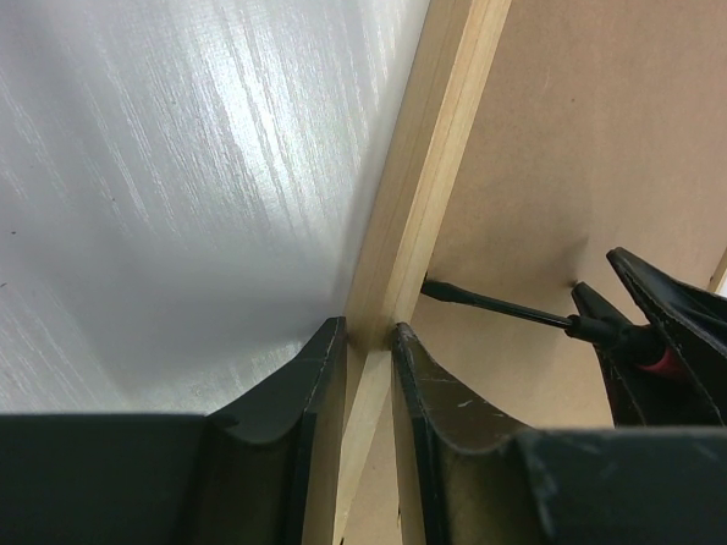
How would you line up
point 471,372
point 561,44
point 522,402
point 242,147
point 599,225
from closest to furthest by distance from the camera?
point 242,147 < point 561,44 < point 471,372 < point 599,225 < point 522,402

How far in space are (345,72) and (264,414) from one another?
0.288 ft

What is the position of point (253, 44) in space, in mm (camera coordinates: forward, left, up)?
(105, 25, 51)

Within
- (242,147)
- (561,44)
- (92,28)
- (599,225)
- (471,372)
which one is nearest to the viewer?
(92,28)

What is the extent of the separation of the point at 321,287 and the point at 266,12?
0.239ft

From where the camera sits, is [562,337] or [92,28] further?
[562,337]

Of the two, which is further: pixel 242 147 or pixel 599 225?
pixel 599 225

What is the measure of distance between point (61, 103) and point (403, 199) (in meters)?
0.085

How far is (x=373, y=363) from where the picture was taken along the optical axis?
15.0 centimetres

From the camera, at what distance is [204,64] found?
100 mm

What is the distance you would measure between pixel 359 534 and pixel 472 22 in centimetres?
19.2

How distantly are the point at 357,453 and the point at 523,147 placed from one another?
0.127 m

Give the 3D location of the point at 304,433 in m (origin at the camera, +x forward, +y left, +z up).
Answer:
(0.067, 0.008, -0.023)

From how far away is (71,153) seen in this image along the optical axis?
0.296 feet

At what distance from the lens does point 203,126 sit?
10.4 cm

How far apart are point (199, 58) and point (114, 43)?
0.016 metres

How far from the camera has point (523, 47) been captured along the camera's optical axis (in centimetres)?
15.8

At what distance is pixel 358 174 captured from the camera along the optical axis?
0.135 meters

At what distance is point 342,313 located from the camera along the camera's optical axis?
150 millimetres

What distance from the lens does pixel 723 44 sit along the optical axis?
254mm

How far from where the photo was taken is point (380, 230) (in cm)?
14.1

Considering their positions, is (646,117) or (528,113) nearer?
(528,113)

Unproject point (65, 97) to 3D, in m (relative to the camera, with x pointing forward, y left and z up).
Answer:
(0.087, 0.055, 0.033)
